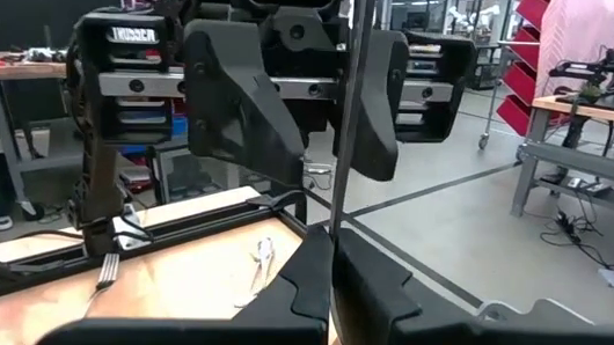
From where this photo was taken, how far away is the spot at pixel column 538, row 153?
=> Approx. 8.1 feet.
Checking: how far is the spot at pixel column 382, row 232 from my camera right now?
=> Approx. 8.0 feet.
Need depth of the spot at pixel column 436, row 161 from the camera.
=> Approx. 12.0 feet.
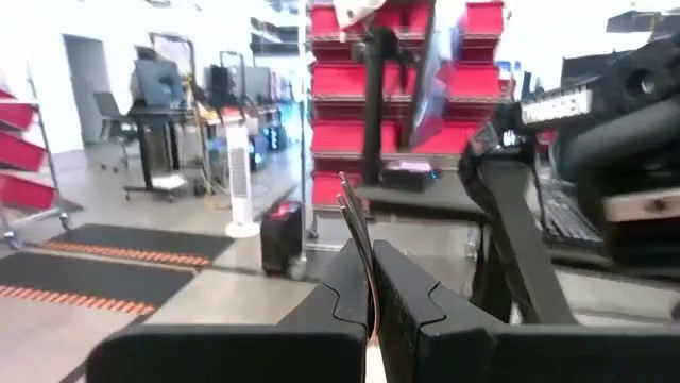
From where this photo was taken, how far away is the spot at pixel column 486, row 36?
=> Approx. 6.2 feet.
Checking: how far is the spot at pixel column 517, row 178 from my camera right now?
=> Approx. 1.4 feet.
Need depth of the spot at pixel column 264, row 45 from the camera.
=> Approx. 16.2 feet.
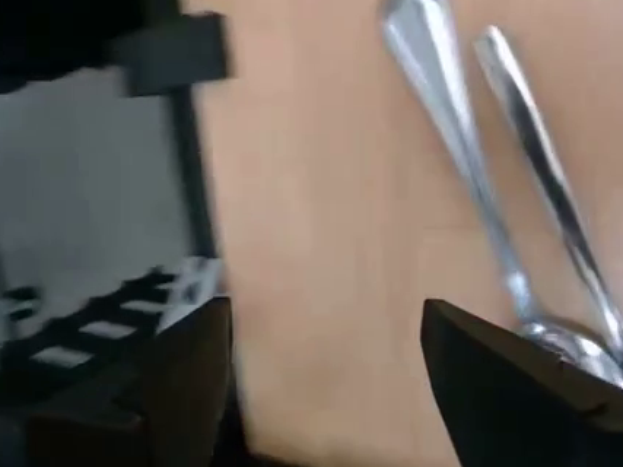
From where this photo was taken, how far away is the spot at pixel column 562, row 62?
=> Approx. 0.5 feet.
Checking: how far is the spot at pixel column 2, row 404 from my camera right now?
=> Approx. 1.0 feet.
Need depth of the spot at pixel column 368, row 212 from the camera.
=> Approx. 0.6 feet.
